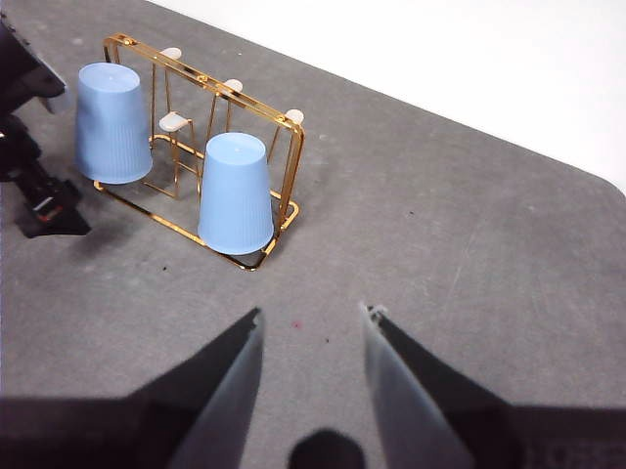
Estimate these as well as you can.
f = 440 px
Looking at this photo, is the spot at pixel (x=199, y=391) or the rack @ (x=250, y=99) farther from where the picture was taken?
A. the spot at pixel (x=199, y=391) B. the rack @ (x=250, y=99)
B. the rack @ (x=250, y=99)
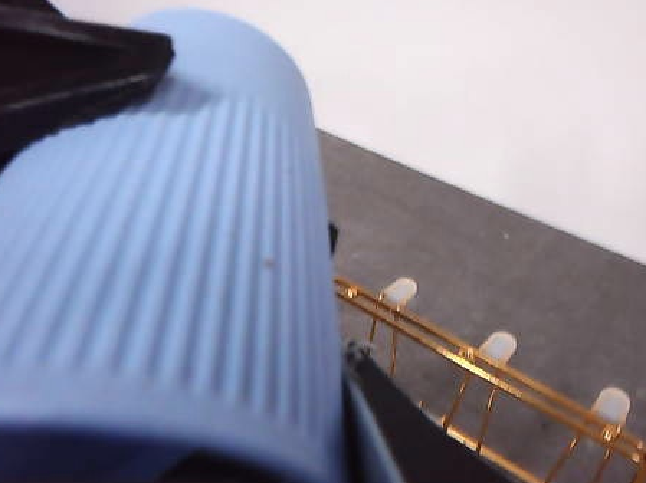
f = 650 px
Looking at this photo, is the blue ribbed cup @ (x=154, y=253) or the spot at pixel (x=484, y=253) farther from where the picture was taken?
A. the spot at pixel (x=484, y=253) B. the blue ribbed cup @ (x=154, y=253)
A. the spot at pixel (x=484, y=253)
